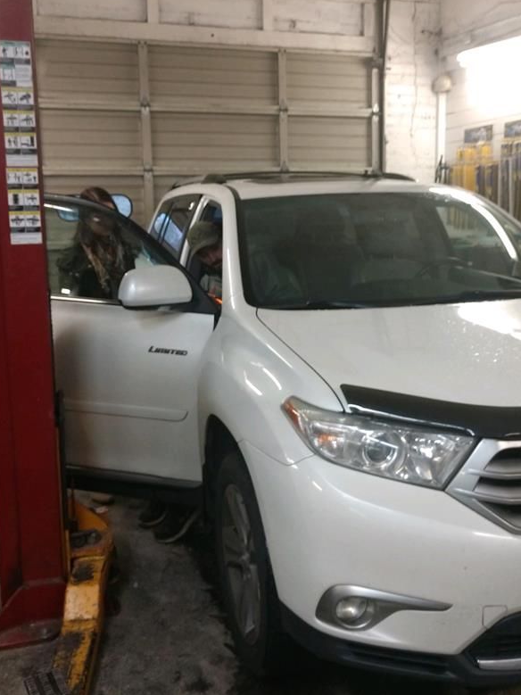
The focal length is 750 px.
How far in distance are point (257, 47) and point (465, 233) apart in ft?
17.6

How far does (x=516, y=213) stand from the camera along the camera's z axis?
7137mm

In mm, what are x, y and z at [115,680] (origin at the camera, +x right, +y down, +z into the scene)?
(-476, 1097, 2545)

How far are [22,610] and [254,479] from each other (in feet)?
4.05

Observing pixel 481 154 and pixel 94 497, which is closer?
pixel 94 497

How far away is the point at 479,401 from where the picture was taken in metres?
1.88

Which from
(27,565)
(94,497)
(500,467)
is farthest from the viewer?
(94,497)

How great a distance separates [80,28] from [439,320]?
626 cm

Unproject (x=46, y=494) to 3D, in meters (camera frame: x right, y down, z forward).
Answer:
(-0.76, 0.53, 2.74)

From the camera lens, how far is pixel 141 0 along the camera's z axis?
757 cm

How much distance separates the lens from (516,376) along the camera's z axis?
200 cm

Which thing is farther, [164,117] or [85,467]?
[164,117]

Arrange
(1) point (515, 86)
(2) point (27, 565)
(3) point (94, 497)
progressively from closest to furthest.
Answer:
(2) point (27, 565)
(3) point (94, 497)
(1) point (515, 86)

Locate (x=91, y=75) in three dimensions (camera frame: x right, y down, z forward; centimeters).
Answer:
(-170, -275, 752)

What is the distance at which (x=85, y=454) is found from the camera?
3286 mm

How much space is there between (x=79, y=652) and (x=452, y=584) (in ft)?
4.28

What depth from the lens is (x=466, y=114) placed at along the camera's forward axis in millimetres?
8101

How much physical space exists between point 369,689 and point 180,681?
620 mm

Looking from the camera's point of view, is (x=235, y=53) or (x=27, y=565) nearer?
(x=27, y=565)

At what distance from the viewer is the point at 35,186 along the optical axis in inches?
99.1

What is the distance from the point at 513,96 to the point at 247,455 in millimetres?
6338

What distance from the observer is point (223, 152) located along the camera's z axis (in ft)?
26.1

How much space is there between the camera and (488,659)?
1838mm
